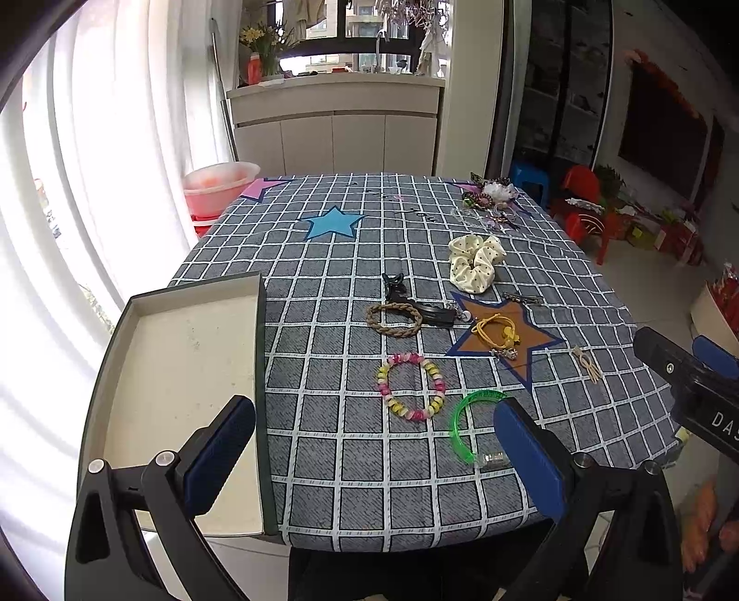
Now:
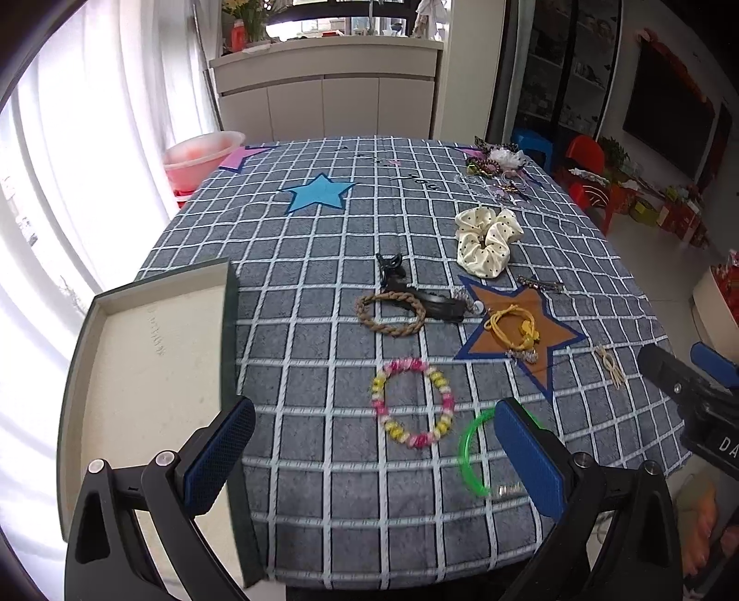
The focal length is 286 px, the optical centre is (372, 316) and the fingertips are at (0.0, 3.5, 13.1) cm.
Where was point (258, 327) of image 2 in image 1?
[284, 328]
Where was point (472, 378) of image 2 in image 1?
[460, 370]
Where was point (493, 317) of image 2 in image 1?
[479, 324]
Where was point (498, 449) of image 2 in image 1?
[485, 427]
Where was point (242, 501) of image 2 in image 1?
[265, 466]
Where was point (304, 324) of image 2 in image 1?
[322, 327]
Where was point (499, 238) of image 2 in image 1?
[485, 260]
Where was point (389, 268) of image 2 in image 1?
[393, 285]
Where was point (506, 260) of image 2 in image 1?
[492, 279]
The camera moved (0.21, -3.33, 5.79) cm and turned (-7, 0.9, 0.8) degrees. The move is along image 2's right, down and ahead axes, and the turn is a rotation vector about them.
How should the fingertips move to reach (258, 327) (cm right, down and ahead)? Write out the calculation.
Match in image 1: (284, 328)
Lens distortion: small
Corrected for the turn = (284, 328) rotated by (7, -0.9, -0.8) degrees = (279, 294)
Parallax in y = 294 - 327 = -33 px
Pixels from centre = 294 - 316 = -22 px
Depth = (focal length * move down - pixels from centre * move ahead) / parallax = (286 * (-3.33) - (-22) * 5.79) / (-33) = (-952.38 - (-127.38)) / (-33) = -825 / (-33) = 25.0 cm
Right of the camera ~ -10.5 cm
Down from the camera ~ 1.0 cm
From the fingertips = (right, down, depth) - fingertips = (-10.5, 1.0, 25.0) - (0.0, 3.5, 13.1) = (-10.5, -2.5, 11.9) cm
Between the fingers? no
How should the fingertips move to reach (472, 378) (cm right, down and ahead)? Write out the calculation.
Match in image 1: (460, 370)
Lens distortion: small
Corrected for the turn = (460, 370) rotated by (7, -0.9, -0.8) degrees = (454, 333)
Parallax in y = 333 - 378 = -45 px
Pixels from centre = 333 - 316 = 17 px
Depth = (focal length * move down - pixels from centre * move ahead) / parallax = (286 * (-3.33) - 17 * 5.79) / (-45) = (-952.38 - 98.43) / (-45) = -1050.81 / (-45) = 23.4 cm
Right of the camera ~ 8.7 cm
Down from the camera ~ 5.4 cm
From the fingertips = (right, down, depth) - fingertips = (8.7, 5.4, 23.4) - (0.0, 3.5, 13.1) = (8.7, 1.9, 10.3) cm
Between the fingers? no
